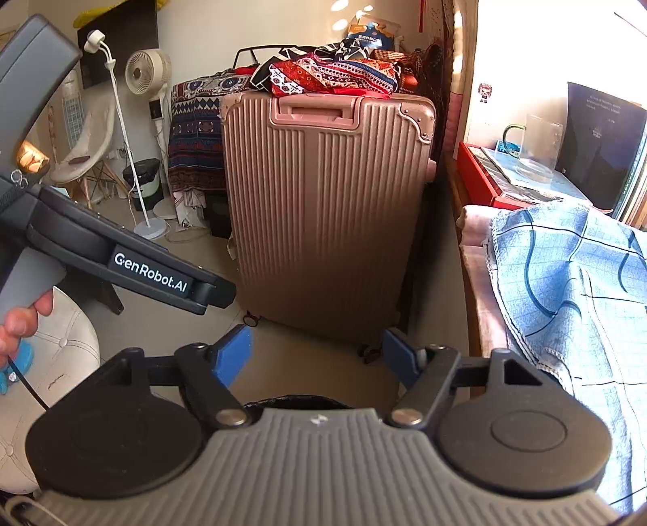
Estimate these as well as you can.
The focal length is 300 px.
How far is the spot at pixel 316,56 from where the picture was taken (centimeters)? Answer: Around 53.8 cm
From the camera's point of view, is the spot at pixel 198,253 or the spot at pixel 550,260 farther away? Answer: The spot at pixel 198,253
What's the camera depth reading for the spot at pixel 193,495 (centimeters)? Answer: Around 3.3 cm
